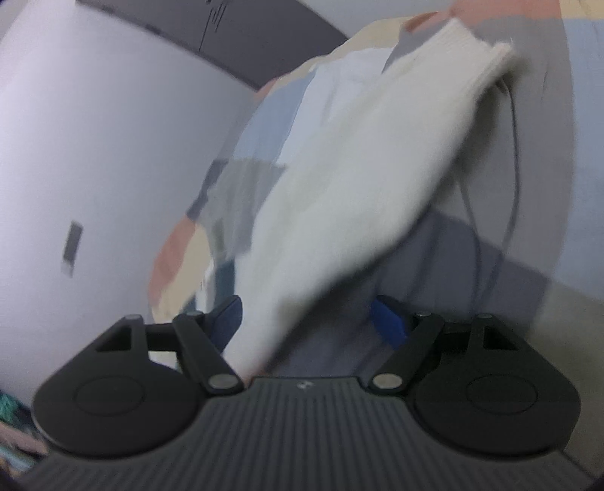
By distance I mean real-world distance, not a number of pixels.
Please estimate how far point (179, 153) lies from point (409, 449). -> around 1.79m
Is point (133, 236) located more distant from the camera compared to point (224, 159)? (Y/N) -> Y
Distance of point (176, 52) from the lens? -> around 1.36m
Depth to point (242, 98), please. -> around 1.65m
